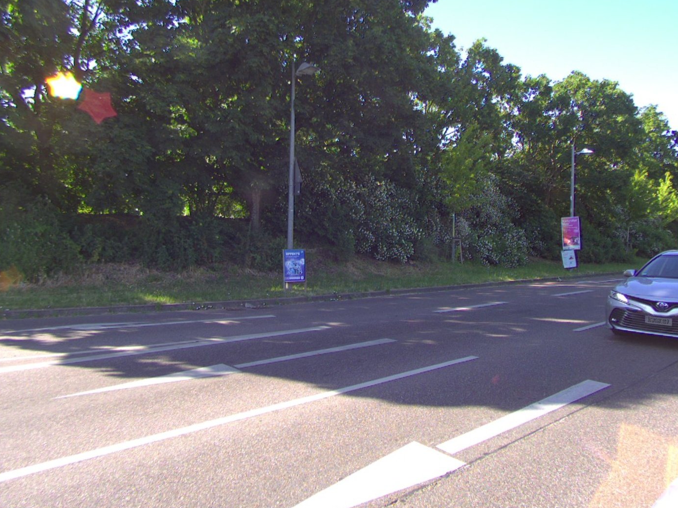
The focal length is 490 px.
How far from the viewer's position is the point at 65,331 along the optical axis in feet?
25.5

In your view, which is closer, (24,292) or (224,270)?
(24,292)

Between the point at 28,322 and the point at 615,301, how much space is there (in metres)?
10.2

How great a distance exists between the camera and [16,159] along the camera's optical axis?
1352 cm

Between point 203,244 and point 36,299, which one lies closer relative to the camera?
point 36,299

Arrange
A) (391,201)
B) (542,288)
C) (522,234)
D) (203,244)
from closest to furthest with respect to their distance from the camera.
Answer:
1. (203,244)
2. (542,288)
3. (391,201)
4. (522,234)

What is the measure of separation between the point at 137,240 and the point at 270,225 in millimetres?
5695

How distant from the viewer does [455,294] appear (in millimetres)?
14934

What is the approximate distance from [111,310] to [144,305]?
683 millimetres

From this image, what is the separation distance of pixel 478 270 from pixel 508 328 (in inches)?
520

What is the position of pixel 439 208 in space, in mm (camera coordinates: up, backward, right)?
(2035, -22890, 4633)

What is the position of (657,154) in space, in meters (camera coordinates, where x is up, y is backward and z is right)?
(9.65, -51.18, 31.82)

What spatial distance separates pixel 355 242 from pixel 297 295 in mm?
6851

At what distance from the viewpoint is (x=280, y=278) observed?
606 inches

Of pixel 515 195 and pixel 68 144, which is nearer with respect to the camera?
pixel 68 144

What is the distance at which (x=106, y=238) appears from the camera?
14.0 meters

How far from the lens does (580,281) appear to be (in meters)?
21.0

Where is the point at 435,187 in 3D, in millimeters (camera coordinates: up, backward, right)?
(3340, -25604, 4974)

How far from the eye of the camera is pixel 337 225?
19612mm

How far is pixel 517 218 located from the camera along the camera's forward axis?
33.0 metres

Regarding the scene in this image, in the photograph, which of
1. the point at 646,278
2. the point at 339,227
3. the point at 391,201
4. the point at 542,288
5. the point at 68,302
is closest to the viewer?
the point at 646,278

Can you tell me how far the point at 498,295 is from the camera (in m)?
14.5

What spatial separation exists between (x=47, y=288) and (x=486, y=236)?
1901 centimetres
